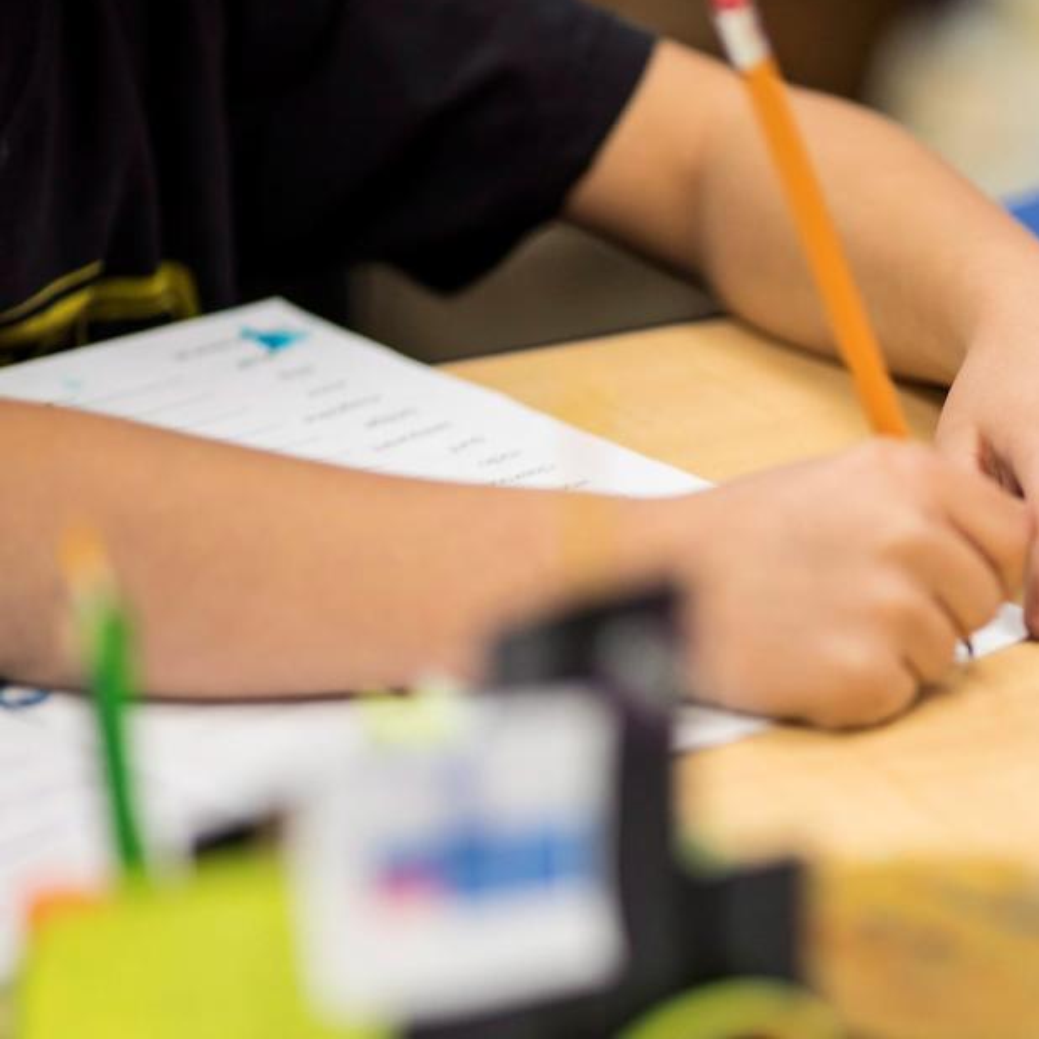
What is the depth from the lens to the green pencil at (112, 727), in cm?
99.0
